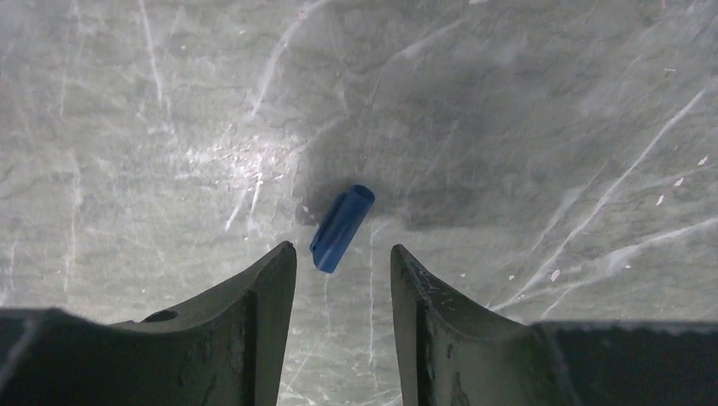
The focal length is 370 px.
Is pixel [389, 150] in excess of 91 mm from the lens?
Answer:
yes
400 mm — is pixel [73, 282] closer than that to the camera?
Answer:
yes
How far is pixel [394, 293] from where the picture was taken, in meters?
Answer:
Estimated at 0.130 m.
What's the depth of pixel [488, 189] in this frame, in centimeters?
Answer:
I'd say 15.0 cm.
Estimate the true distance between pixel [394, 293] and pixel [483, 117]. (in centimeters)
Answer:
Best guess: 7.2 cm.
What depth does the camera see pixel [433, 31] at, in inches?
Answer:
It's about 4.7 in away.
